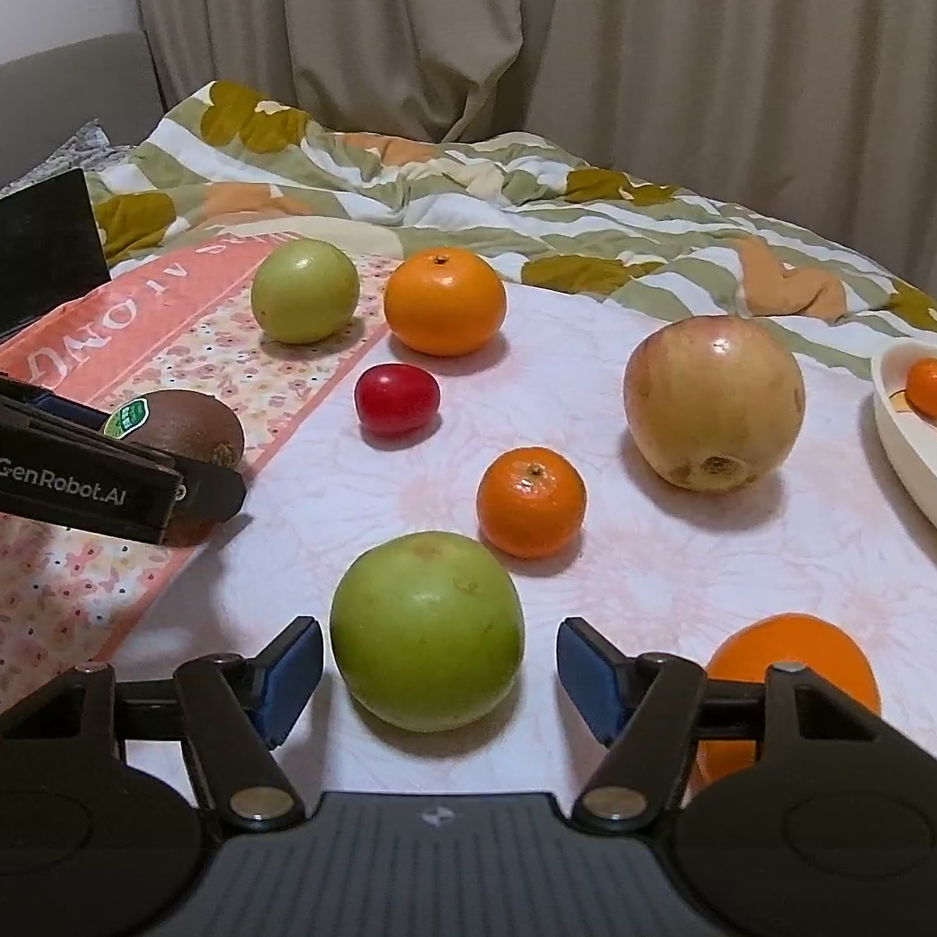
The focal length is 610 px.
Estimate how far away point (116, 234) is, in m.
0.84
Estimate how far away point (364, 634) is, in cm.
12.4
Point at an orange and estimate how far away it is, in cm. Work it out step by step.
Location: (443, 301)
Edge pixels: (384, 301), (505, 301)
Span in pixels = 505 - 384 = 121 px
Physical span: about 5.8 cm
Distance = focal length * physical span / span in pixels = 610 * 5.8 / 121 = 29.2 cm
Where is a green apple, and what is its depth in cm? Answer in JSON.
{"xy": [425, 618], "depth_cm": 12.1}
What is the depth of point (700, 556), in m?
0.21
